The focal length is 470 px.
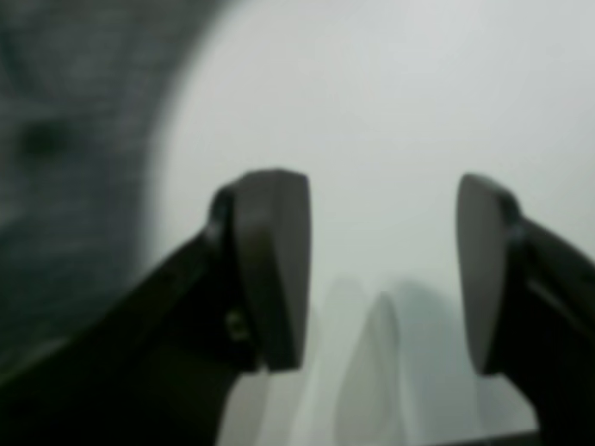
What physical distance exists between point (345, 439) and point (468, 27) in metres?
0.140

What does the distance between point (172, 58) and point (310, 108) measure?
4.3cm

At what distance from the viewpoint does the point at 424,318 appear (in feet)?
0.485

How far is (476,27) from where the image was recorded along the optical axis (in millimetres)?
152

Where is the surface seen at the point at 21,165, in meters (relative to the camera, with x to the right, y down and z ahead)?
(-0.078, -0.016, 0.154)

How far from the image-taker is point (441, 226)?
150mm

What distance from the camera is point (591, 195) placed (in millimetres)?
149

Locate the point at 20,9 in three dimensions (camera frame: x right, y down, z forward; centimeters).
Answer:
(-7.9, -6.2, 15.6)

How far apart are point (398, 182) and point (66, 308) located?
0.351ft

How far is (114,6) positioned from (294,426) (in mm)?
138

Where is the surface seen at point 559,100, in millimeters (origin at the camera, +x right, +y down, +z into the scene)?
(90, -43, 151)

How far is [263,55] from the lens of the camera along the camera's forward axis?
153 mm

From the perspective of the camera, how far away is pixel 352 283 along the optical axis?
14.9 cm

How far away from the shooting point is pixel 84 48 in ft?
0.508

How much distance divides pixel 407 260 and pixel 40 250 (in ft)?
0.358

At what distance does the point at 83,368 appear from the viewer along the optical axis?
66mm

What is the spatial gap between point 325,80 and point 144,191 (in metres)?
0.065

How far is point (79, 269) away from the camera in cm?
15.3
